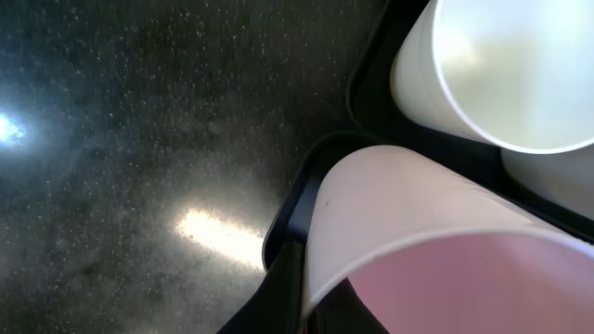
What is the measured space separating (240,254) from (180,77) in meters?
0.116

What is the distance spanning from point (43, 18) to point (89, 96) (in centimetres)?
5.3

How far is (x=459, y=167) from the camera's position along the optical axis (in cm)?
18.0

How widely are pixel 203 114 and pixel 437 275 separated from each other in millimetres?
151

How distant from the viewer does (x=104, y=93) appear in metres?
0.184

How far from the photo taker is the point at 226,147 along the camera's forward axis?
0.185 m

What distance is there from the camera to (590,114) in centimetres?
10.1

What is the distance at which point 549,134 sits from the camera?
0.103 m

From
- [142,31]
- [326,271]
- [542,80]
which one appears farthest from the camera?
[142,31]

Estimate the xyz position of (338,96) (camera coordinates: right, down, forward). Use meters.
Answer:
(0.029, -0.043, 0.184)

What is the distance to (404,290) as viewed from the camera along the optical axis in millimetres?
125

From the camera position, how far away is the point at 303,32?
0.593 ft

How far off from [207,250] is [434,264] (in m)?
0.130

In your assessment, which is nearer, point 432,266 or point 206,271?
point 432,266

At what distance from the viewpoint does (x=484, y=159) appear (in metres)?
0.177

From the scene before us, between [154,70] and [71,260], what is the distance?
0.431 feet

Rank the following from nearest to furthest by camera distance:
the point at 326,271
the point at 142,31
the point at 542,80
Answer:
the point at 326,271 → the point at 542,80 → the point at 142,31

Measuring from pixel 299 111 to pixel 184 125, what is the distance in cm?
7.1

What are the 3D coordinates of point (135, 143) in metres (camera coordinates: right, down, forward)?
(-0.095, -0.015, 0.185)

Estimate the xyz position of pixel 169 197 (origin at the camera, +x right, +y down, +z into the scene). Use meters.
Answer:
(-0.075, 0.018, 0.187)

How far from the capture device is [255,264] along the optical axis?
0.623 feet

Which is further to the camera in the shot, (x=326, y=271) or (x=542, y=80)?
(x=542, y=80)

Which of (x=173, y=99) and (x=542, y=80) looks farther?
(x=173, y=99)
